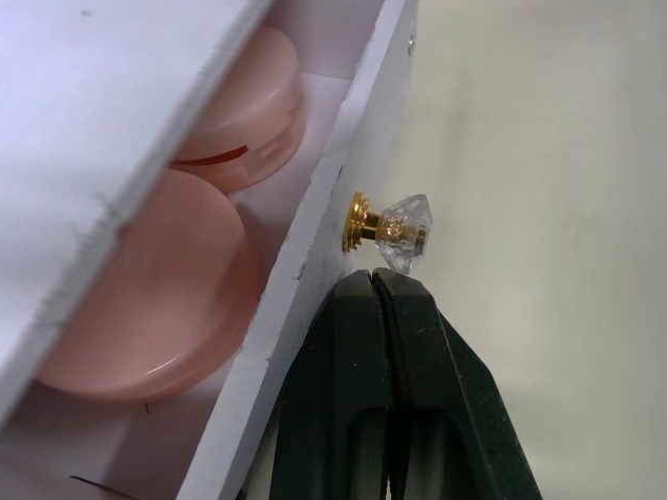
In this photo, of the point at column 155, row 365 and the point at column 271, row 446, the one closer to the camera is the point at column 271, row 446.
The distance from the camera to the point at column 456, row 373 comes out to 6.1cm.
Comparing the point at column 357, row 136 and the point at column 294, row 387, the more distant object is the point at column 357, row 136.
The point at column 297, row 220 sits 6.9cm from the camera.
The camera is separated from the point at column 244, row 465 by 6.0cm.
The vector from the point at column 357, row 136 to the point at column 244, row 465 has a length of 6.0cm.
